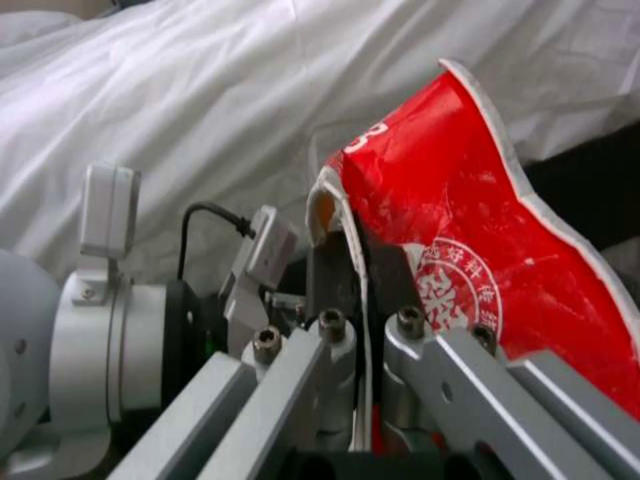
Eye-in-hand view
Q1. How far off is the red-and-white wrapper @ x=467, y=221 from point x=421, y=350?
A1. Roughly 69 mm.

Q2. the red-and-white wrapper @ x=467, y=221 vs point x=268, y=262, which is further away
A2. That would be point x=268, y=262.

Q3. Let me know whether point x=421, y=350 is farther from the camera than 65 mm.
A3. yes

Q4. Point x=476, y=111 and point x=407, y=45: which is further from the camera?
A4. Point x=407, y=45 is farther.

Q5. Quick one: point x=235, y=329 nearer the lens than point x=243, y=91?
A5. yes

